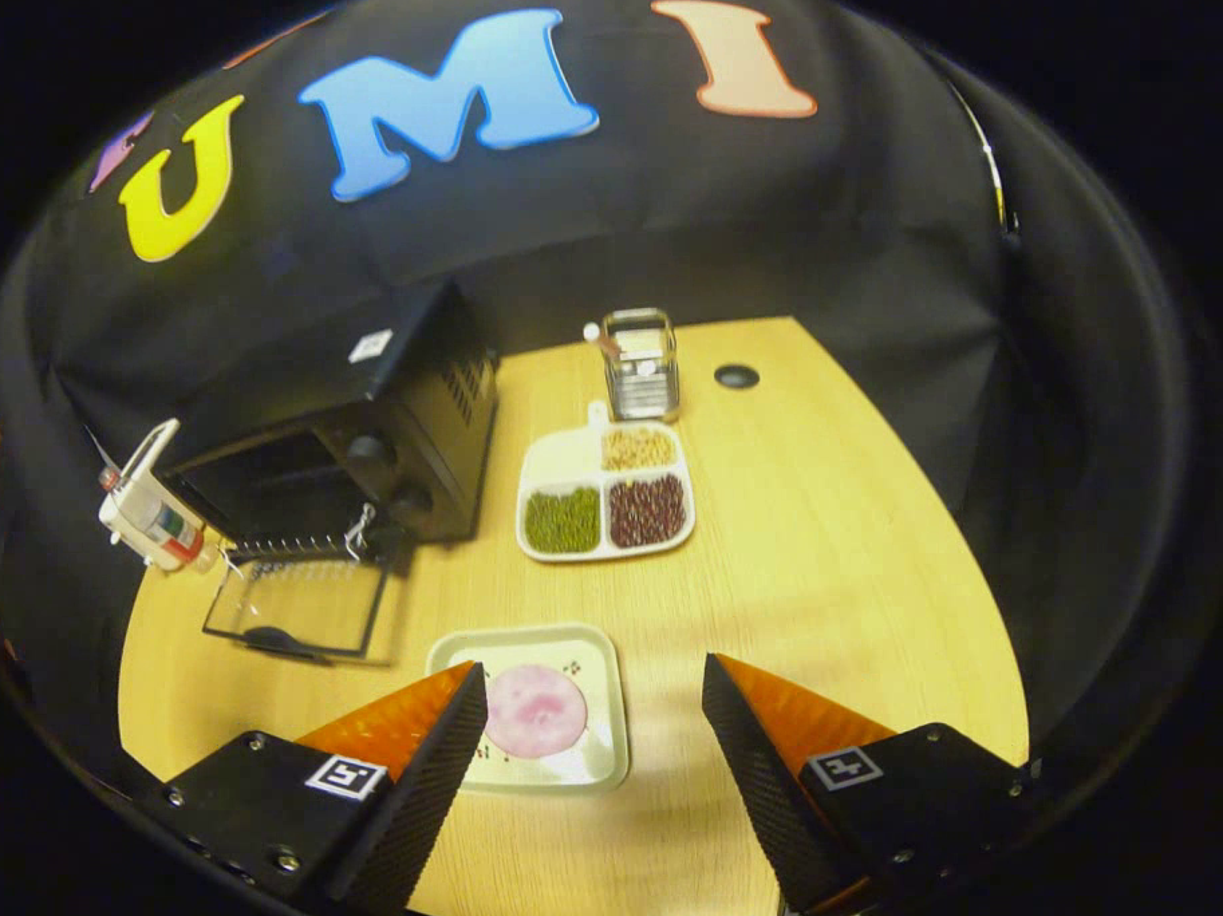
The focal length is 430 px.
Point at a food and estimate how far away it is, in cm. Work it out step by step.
Position in the image: (561, 516)
Endpoints: (524, 519), (599, 519)
Span in pixels = 599 - 524 = 75 px
True span ≈ 6.9 cm
Distance from the camera = focal length · true span / span in pixels = 430 · 6.9 / 75 = 39.6 cm
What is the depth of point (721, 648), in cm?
28.3
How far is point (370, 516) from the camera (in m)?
0.36
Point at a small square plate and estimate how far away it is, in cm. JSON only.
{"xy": [567, 647], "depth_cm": 31.1}
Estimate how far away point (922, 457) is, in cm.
59.3
